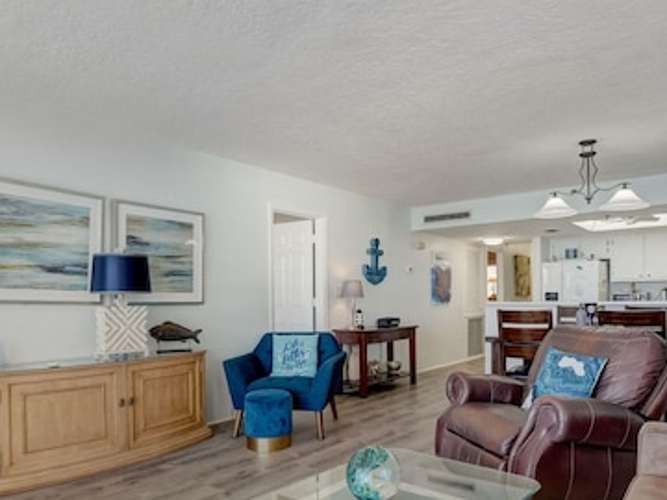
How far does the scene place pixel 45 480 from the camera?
114 inches

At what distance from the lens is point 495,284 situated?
9.50 metres

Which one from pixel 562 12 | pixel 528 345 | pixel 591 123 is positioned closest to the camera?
pixel 562 12

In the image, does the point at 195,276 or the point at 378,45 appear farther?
the point at 195,276

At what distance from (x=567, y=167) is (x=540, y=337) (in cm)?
175

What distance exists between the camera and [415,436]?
3.77 meters

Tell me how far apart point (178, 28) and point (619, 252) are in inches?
281

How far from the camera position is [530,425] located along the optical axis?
2294 millimetres

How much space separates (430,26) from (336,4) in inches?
19.1

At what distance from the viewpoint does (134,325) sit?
3.58 m

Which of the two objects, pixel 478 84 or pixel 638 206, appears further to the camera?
pixel 638 206

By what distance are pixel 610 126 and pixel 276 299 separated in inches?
143

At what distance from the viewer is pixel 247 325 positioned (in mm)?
4701

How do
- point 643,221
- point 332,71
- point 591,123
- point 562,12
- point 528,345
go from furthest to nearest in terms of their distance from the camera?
point 643,221, point 528,345, point 591,123, point 332,71, point 562,12

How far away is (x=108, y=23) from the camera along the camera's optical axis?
8.05ft

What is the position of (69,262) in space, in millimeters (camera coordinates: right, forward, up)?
(-1858, 3570, -104)

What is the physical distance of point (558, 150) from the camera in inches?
170

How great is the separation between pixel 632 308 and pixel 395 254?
300 cm

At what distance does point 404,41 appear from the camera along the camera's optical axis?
8.47 feet

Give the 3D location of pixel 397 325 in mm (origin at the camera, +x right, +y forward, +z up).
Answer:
(836, 6242, -989)

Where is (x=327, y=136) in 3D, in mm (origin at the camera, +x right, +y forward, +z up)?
(-40, 3994, 878)

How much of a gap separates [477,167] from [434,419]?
247 cm

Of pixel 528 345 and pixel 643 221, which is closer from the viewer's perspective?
pixel 528 345
